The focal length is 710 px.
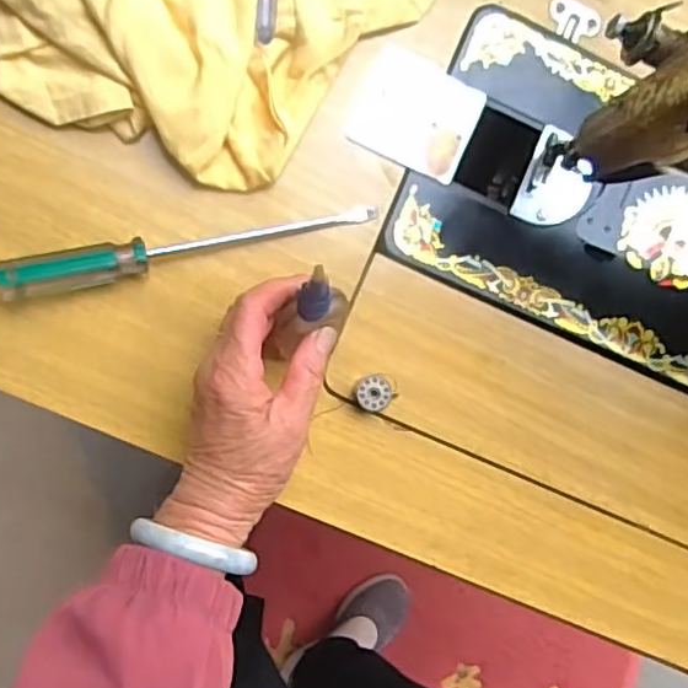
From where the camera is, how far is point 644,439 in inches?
19.73

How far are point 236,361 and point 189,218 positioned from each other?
0.123m

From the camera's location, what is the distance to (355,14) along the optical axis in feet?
1.484

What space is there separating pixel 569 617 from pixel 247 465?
26.5cm

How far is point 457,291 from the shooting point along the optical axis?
0.477m

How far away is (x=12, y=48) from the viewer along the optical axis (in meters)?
0.407

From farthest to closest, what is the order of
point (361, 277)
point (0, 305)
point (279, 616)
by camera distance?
point (279, 616)
point (361, 277)
point (0, 305)

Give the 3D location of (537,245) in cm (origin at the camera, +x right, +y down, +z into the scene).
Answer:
(12.7, -6.5, 49.7)

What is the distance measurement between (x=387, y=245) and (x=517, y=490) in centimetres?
18.2

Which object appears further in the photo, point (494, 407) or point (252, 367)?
point (494, 407)

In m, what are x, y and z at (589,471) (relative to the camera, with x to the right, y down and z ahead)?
(0.162, 0.086, 0.495)

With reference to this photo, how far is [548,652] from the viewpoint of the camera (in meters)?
1.229

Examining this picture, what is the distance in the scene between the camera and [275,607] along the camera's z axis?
3.766 feet

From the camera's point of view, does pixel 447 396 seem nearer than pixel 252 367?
No

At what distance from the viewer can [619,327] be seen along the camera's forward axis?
1.636 feet

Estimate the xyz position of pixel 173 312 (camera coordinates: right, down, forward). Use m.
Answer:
(-0.107, -0.019, 0.438)

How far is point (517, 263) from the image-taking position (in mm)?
495

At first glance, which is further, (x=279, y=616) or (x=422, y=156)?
(x=279, y=616)

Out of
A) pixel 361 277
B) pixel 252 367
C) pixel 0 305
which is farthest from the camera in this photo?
pixel 361 277

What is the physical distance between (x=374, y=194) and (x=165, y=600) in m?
0.276

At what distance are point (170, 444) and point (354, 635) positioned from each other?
2.627ft

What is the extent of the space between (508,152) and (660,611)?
33.0cm

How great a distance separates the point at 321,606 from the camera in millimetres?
1155
